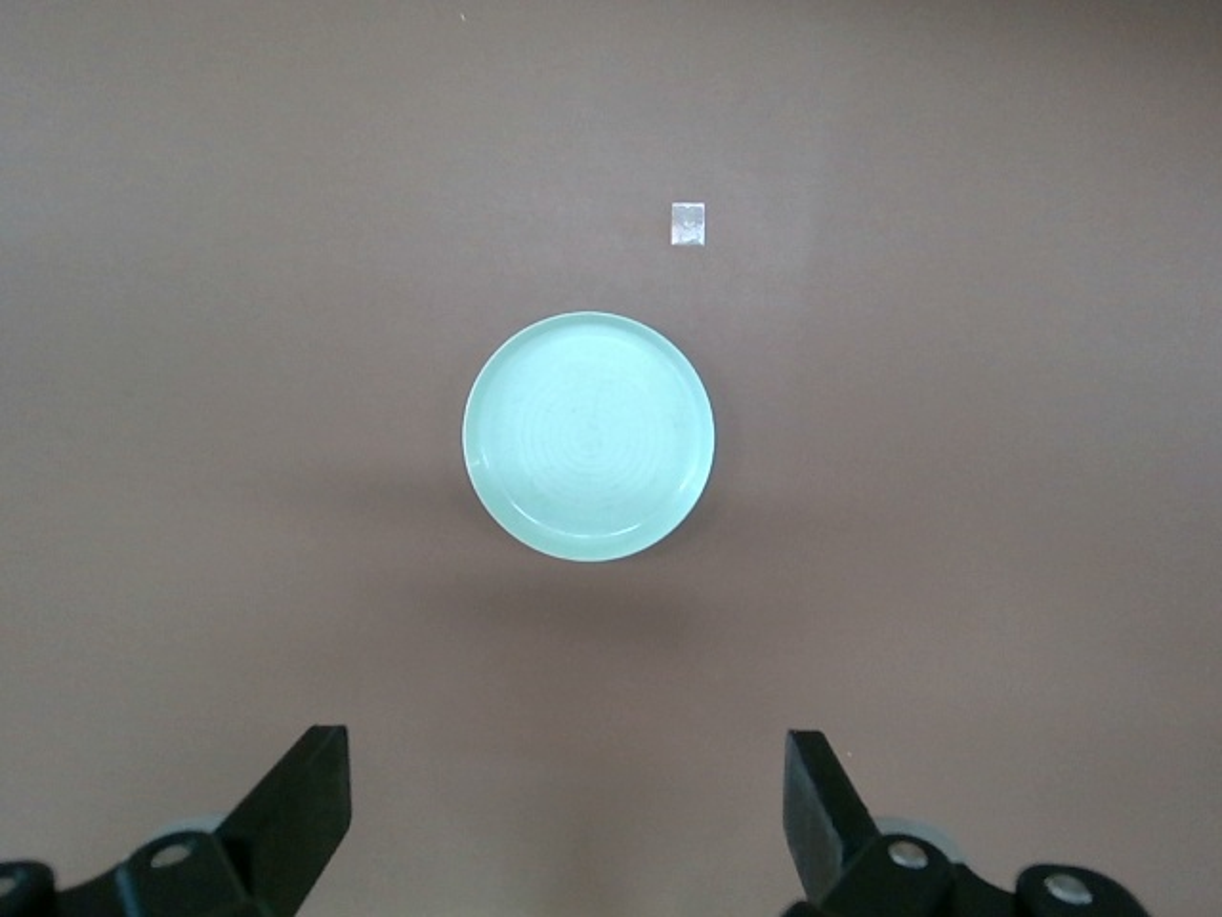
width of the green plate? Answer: The physical width of the green plate comes out to 7.4 in.
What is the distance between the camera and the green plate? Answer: From where the picture was taken, the green plate is about 22.0 in away.
